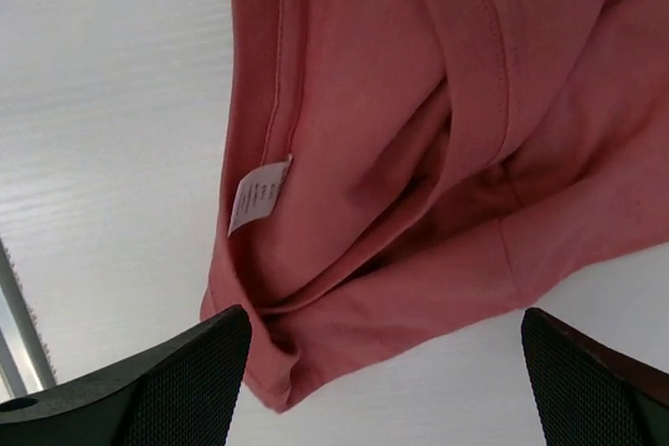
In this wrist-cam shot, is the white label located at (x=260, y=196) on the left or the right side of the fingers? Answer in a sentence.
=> From the hand's current position, the white label located at (x=260, y=196) is to the left.
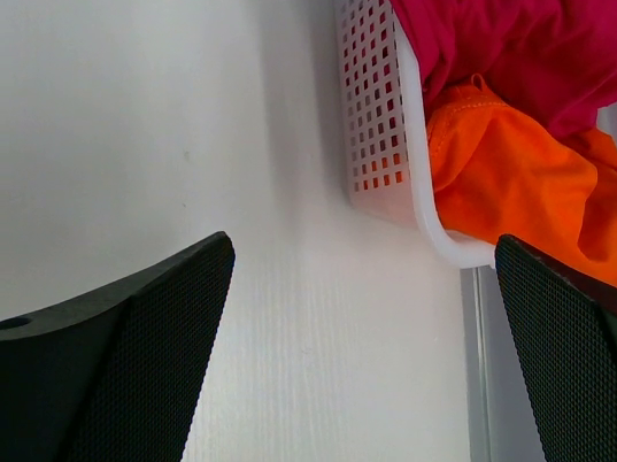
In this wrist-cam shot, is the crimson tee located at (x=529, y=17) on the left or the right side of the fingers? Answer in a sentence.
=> From the hand's current position, the crimson tee located at (x=529, y=17) is to the right.
